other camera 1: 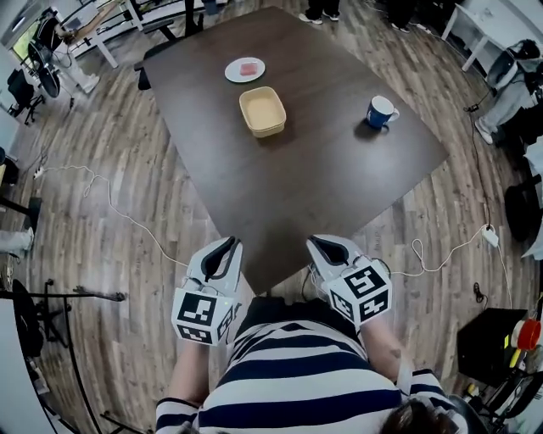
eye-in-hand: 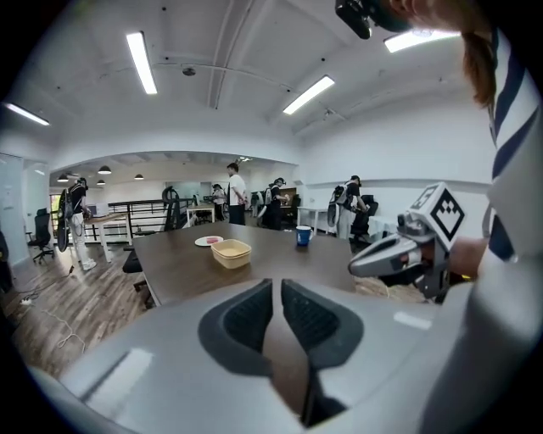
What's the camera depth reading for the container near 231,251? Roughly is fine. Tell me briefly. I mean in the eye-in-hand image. Around 0.6 m.
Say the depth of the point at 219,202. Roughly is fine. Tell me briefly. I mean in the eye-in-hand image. Around 4.0 m.
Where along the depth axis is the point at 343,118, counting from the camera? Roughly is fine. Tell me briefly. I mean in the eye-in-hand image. Roughly 2.4 m.
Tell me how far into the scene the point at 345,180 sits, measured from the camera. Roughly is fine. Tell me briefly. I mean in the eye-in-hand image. Maybe 2.9 m.
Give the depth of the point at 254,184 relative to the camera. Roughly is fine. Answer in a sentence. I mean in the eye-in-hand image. Its depth is about 6.0 m.
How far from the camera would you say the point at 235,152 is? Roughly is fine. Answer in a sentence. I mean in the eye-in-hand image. It's about 3.1 m away.
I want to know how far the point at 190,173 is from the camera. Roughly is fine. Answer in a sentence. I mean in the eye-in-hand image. I'd estimate 4.0 m.
